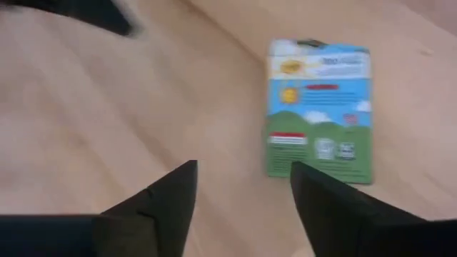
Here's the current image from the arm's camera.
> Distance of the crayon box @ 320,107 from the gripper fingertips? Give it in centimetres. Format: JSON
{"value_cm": 9.2}
